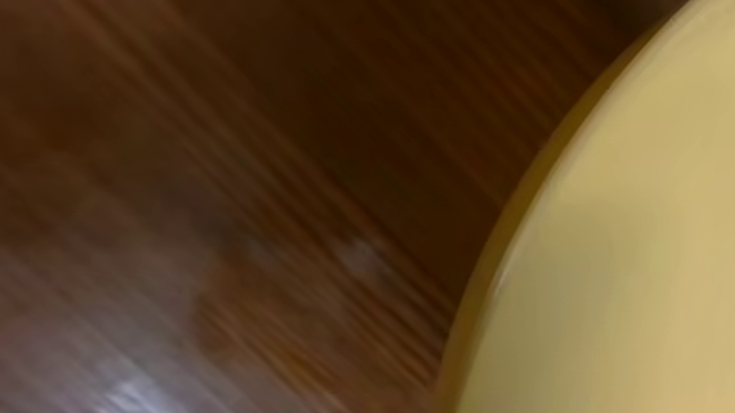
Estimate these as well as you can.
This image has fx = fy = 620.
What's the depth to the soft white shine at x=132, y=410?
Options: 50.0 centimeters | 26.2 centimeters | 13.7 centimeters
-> 26.2 centimeters
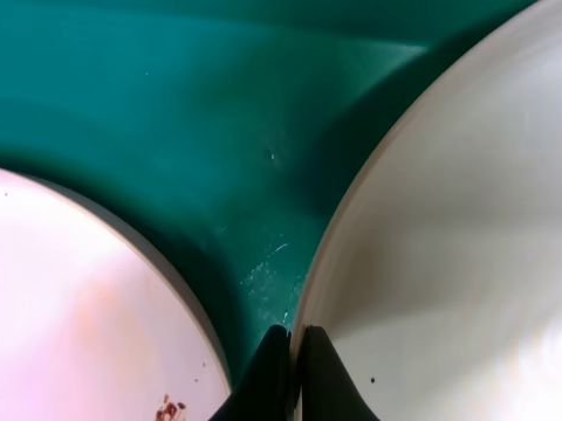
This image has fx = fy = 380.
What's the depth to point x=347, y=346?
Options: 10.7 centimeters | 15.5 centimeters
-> 10.7 centimeters
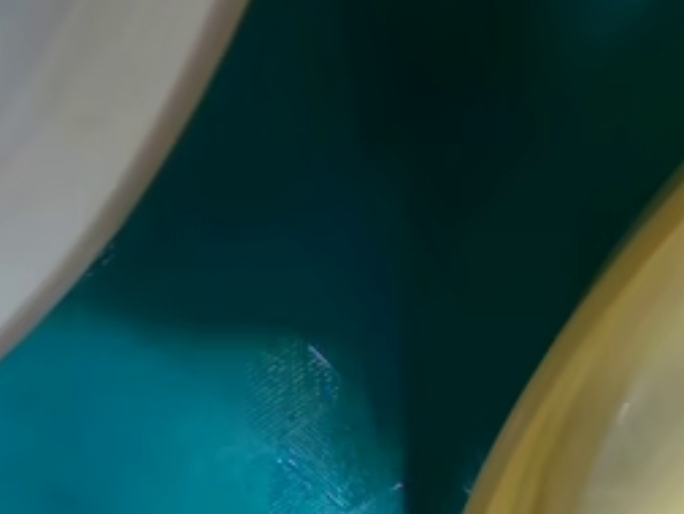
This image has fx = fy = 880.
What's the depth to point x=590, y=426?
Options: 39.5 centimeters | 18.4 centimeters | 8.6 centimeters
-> 8.6 centimeters
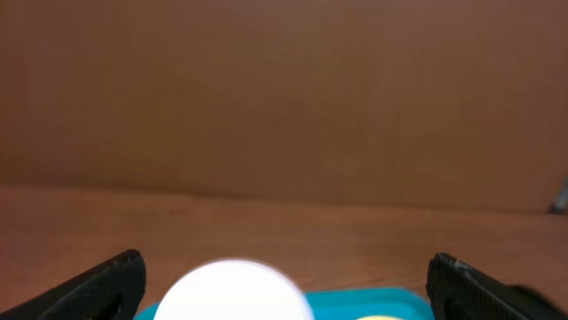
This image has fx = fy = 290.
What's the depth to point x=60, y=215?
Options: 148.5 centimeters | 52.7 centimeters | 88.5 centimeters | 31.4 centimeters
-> 52.7 centimeters
